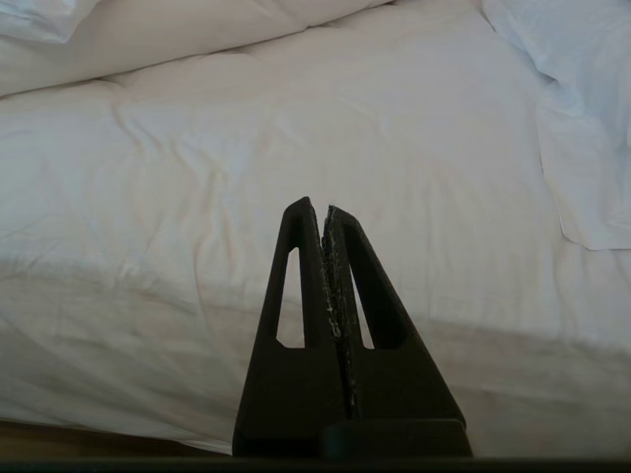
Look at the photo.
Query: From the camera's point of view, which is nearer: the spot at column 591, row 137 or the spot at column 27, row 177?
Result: The spot at column 27, row 177
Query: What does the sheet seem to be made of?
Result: Woven fabric, perhaps cotton.
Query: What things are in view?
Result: White sheet, white bedding at the top corners, black gripper.
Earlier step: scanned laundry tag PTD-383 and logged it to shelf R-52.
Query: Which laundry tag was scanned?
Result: The scanned laundry tag was PTD-383.
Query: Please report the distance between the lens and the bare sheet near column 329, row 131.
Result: 42.8 centimeters
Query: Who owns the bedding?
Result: Can't tell from the photo.
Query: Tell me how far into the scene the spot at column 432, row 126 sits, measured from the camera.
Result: 44.2 centimeters
